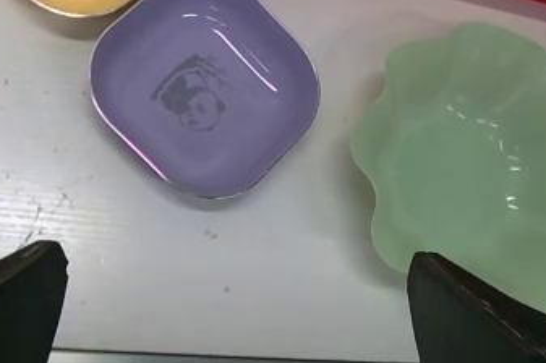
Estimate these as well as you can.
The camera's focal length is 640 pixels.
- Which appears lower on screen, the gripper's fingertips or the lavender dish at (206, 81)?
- the gripper's fingertips
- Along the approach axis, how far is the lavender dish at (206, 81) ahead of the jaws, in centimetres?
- 27.5 centimetres
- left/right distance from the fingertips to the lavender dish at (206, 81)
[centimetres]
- left by 3.5 centimetres
